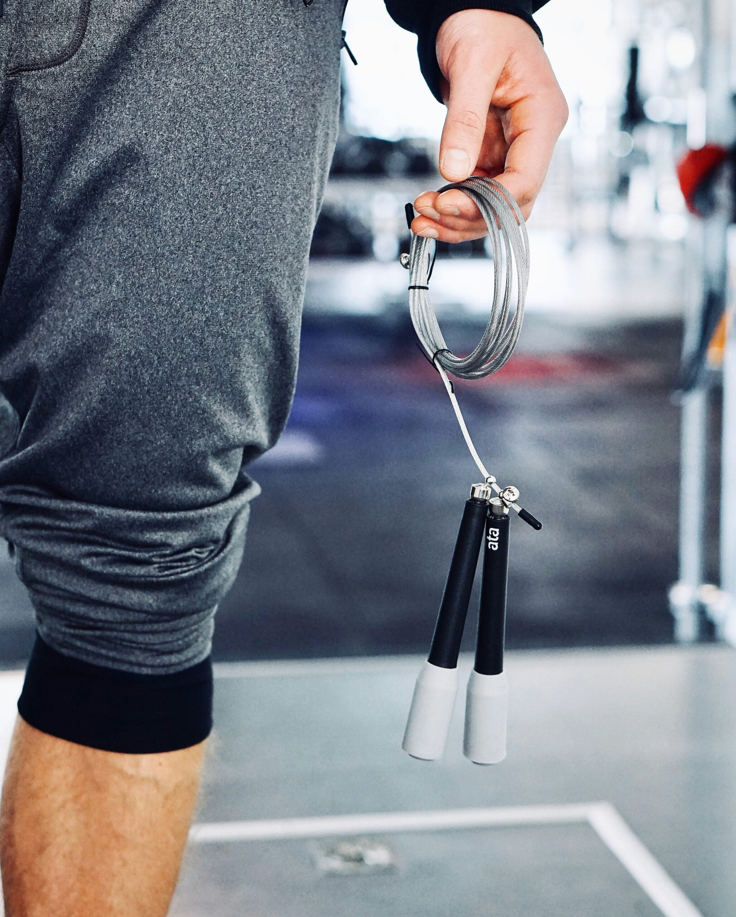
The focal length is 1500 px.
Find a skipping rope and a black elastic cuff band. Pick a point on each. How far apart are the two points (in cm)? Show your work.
Skipping rope: at (479, 501), depth: about 93.2 cm
Black elastic cuff band: at (115, 703), depth: about 100.6 cm
Offset in the image plane: about 27.5 cm
Depth offset = 100.6 - 93.2 = 7.4 cm
Distance = sqrt(offset in the image plane^2 + depth offset^2) = sqrt(27.5^2 + 7.4^2) = 28.5 cm
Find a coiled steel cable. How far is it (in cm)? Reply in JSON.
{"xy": [501, 305], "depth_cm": 93.8}
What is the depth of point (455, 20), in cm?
98.5
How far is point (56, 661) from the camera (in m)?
1.02
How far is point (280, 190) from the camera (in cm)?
96.9
